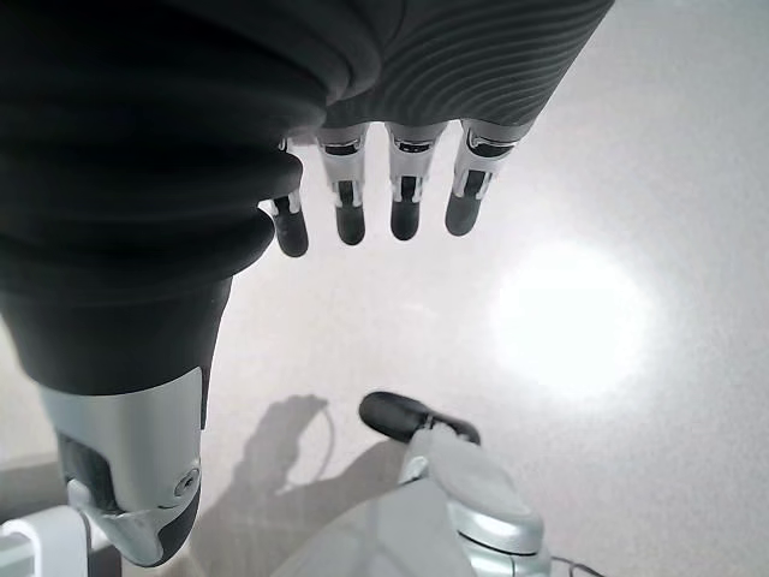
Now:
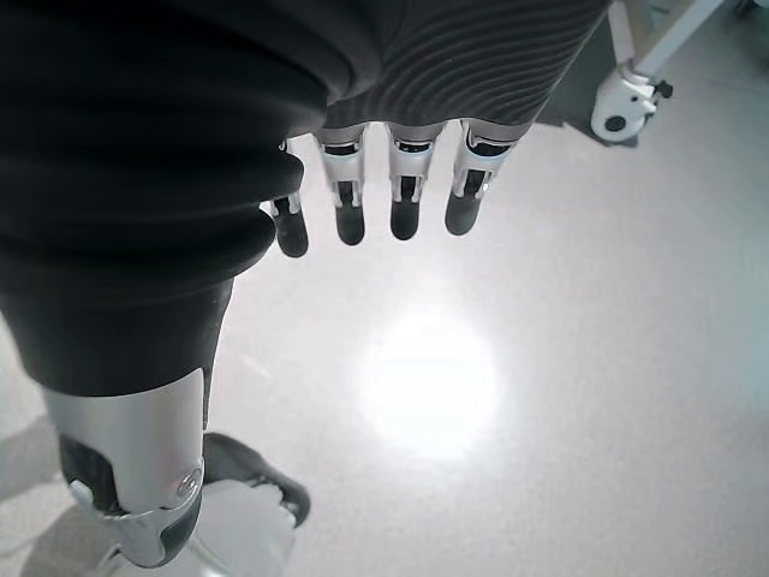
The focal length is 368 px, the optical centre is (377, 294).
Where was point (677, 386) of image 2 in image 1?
out of view
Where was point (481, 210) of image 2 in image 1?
[587, 110]
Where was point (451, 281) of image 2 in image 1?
[577, 197]
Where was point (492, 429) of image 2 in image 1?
[676, 337]
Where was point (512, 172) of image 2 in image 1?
[611, 54]
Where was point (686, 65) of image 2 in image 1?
out of view
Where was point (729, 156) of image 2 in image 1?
out of view
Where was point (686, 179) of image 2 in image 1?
out of view
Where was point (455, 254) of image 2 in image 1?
[573, 167]
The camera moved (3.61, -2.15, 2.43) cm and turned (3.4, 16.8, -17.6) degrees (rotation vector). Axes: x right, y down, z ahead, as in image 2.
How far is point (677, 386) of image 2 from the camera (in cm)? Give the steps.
Match in image 1: out of view, so can't triangulate
Depth by eye ≈ 68.7 cm
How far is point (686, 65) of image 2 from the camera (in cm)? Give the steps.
Match in image 1: out of view, so can't triangulate
Depth by eye ≈ 94.4 cm
